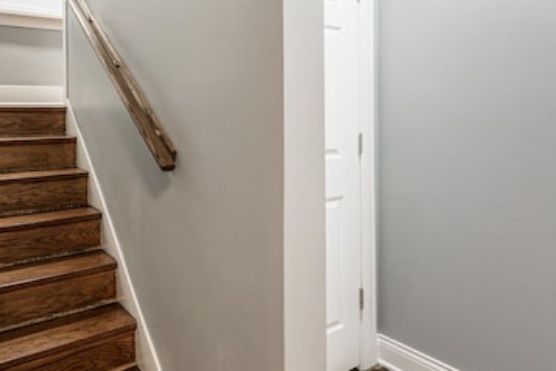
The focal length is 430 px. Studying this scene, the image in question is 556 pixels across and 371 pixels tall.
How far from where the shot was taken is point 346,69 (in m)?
2.11

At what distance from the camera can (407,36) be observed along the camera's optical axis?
6.92 feet

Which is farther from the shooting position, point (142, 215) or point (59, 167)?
point (59, 167)

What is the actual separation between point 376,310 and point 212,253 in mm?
1273

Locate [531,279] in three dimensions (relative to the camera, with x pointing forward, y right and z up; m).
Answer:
(1.82, 0.98, -0.35)

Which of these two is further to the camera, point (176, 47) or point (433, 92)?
point (433, 92)

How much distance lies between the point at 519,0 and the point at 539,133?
1.75 feet

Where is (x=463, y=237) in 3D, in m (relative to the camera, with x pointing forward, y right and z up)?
(2.02, 0.81, -0.22)

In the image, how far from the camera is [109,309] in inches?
79.2

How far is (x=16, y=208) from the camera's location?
2131 mm

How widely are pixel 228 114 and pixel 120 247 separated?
110 centimetres

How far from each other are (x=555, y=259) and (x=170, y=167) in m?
1.48

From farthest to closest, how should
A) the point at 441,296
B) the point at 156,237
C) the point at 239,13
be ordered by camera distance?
the point at 441,296 → the point at 156,237 → the point at 239,13

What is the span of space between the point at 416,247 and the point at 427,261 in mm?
79

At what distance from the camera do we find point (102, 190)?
221 centimetres

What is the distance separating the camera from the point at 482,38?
6.05 ft

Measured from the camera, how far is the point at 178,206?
1.58 metres

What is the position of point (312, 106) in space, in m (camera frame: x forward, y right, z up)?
(1.11, 0.09, 0.21)

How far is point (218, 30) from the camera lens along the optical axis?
49.4 inches

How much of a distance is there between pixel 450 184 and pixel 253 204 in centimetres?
119

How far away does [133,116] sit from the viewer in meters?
1.64

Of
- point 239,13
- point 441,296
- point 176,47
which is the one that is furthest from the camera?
point 441,296

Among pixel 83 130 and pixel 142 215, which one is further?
pixel 83 130
